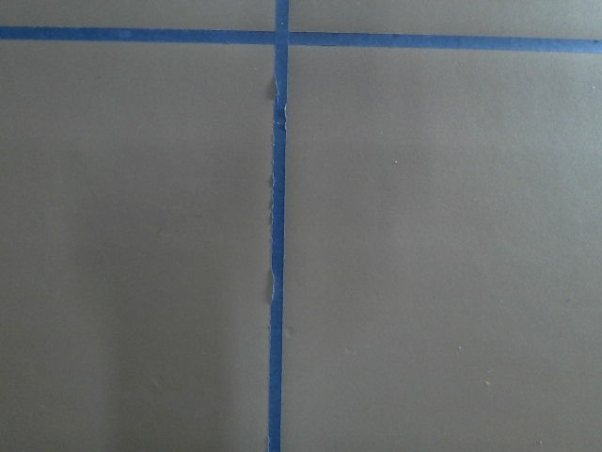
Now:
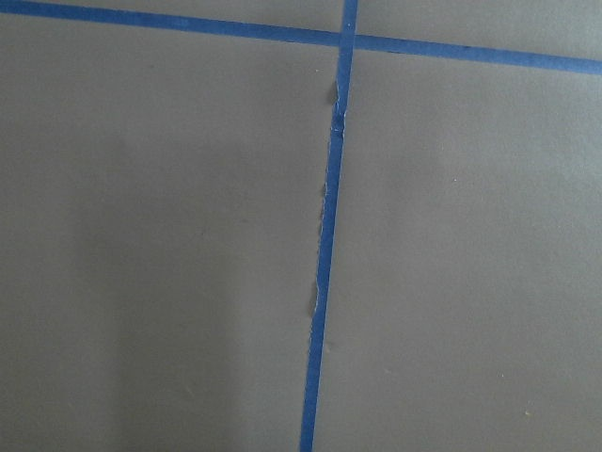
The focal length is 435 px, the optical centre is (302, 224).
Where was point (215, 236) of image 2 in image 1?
[171, 233]
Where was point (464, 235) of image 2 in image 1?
[409, 214]
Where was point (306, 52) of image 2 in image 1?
[243, 52]
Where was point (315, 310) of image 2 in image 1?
[272, 297]
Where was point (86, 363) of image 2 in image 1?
[56, 364]
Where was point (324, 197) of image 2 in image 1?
[272, 187]
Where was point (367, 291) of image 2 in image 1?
[321, 275]
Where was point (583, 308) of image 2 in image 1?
[533, 276]
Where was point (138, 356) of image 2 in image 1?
[106, 354]
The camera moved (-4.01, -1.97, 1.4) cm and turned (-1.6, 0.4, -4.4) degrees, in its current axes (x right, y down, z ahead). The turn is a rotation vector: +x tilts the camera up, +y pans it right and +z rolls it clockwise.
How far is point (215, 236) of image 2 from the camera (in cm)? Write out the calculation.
Same point in image 1: (171, 233)
Lens distortion: small
With the camera's turn undone = (171, 233) rotated by (1.6, -0.4, 4.4) degrees = (168, 211)
Shift in x = 168 - 215 = -47 px
Pixels from centre = 168 - 302 = -134 px
Depth = (focal length * move right - pixels from centre * move ahead) / shift = (435 * (-4.01) - (-134) * 1.4) / (-47) = (-1744.35 - (-187.6)) / (-47) = -1556.75 / (-47) = 33.1 cm
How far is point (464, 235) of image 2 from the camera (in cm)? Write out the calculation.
Same point in image 1: (409, 214)
Lens distortion: small
With the camera's turn undone = (409, 214) rotated by (1.6, -0.4, 4.4) degrees = (407, 210)
Shift in x = 407 - 464 = -57 px
Pixels from centre = 407 - 302 = 105 px
Depth = (focal length * move right - pixels from centre * move ahead) / shift = (435 * (-4.01) - 105 * 1.4) / (-57) = (-1744.35 - 147) / (-57) = -1891.35 / (-57) = 33.2 cm
